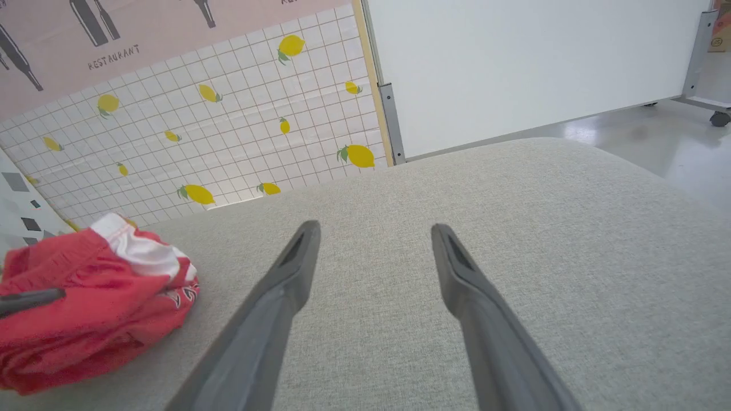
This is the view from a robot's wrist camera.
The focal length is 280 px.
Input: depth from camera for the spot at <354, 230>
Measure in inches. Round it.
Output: 12 in
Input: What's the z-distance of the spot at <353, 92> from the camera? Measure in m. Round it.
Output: 0.82 m
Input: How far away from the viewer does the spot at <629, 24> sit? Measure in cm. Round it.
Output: 89 cm
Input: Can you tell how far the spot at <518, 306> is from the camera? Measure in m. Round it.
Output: 0.19 m
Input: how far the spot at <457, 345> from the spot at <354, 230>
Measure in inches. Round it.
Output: 6 in
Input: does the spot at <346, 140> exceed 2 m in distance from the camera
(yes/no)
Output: No
